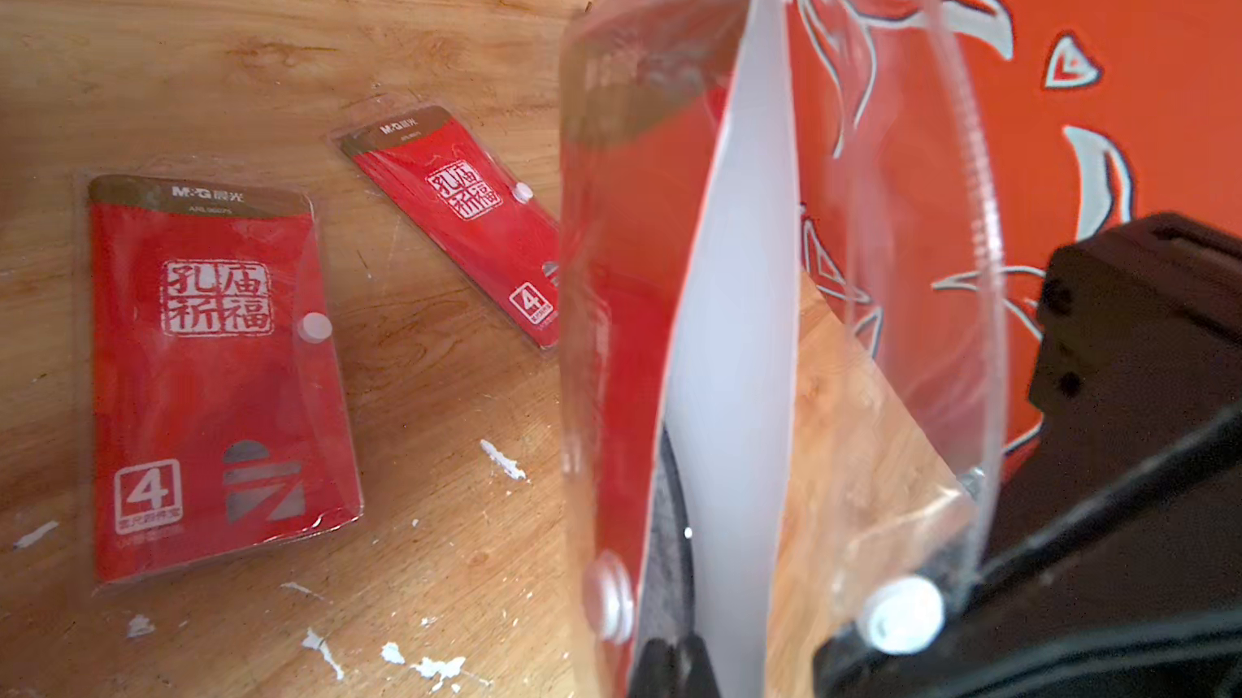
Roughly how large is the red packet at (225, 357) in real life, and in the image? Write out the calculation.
Physical span ≈ 16.1 cm
Endpoints: (223, 184), (228, 552)
Span in pixels = sqrt((228 - 223)^2 + (552 - 184)^2) = 368 px
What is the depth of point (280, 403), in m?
0.23
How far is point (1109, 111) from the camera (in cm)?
44.0
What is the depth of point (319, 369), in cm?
24.3
